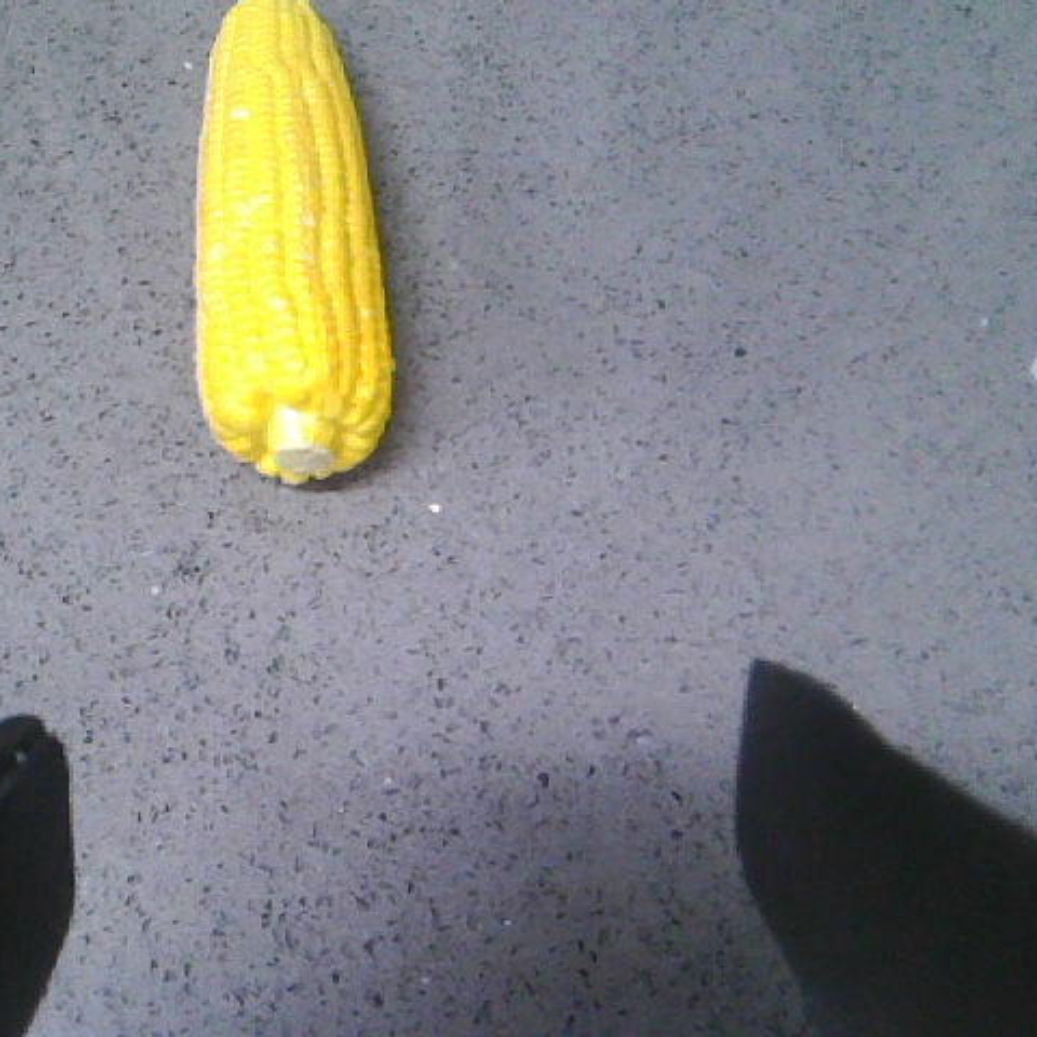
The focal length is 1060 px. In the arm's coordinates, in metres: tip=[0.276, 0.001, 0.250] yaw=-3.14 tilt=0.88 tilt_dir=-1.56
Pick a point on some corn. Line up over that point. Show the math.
Corn: at (294, 351)
Going straight down, the gripper lands at: (427, 950)
Error right in the picture ≈ -0.028 m
Error up in the picture ≈ 0.126 m
Picture right, in the arm's axes = (cos(yaw), sin(yaw)) = (cos(-3.14), sin(-3.14)) = (-1.000, -0.002)
Picture up, in the arm's axes = (-sin(yaw), cos(yaw)) = (0.002, -1.000)
Move = error right × picture right + error up × picture up = -0.028 × (-1.000, -0.002) + 0.126 × (0.002, -1.000) = (0.028, -0.126) m
Target = tip + move = (0.276, 0.001) + (0.028, -0.126) = (0.304, -0.125) m
Length of the move = √(0.028² + (-0.126)²) = 0.129 m
Already lined up (within 0.02 m)? 0.129 ≥ 0.02, so no
